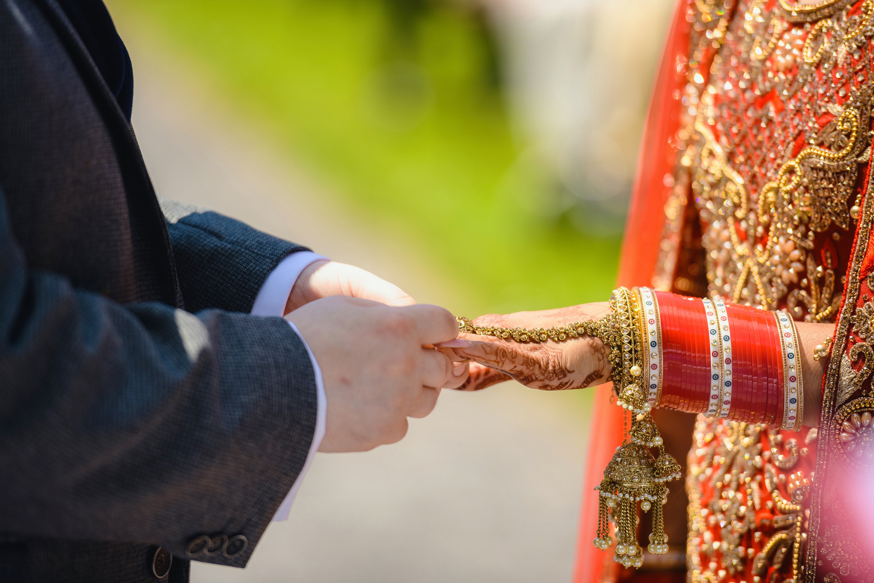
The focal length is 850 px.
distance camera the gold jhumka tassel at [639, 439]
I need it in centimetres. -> 48.7 cm
